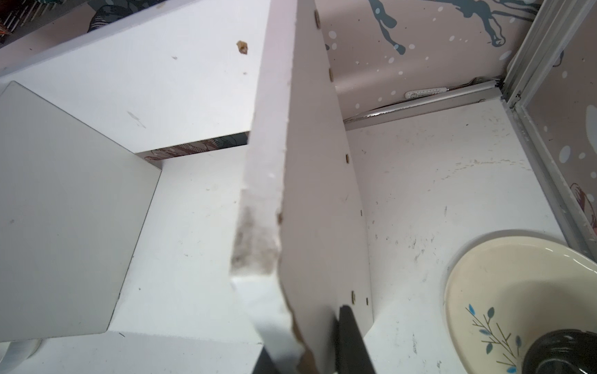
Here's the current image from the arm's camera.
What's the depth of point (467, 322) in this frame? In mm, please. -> Roughly 300 mm from the viewpoint.
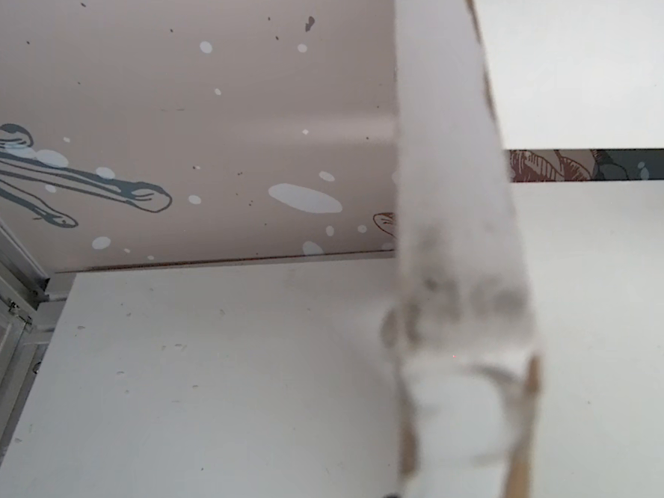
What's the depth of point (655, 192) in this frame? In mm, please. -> Roughly 176 mm from the viewpoint.
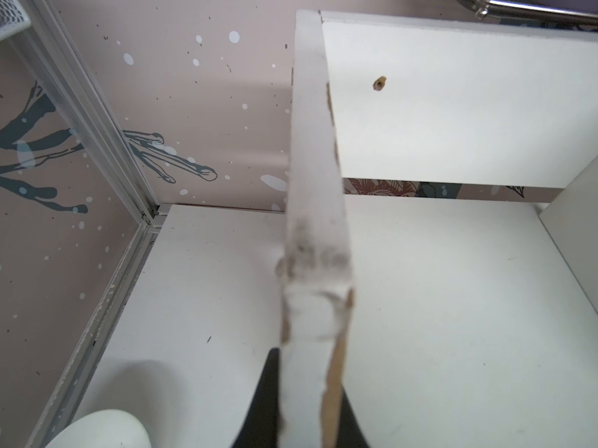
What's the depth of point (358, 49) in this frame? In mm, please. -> Roughly 111 mm from the viewpoint.
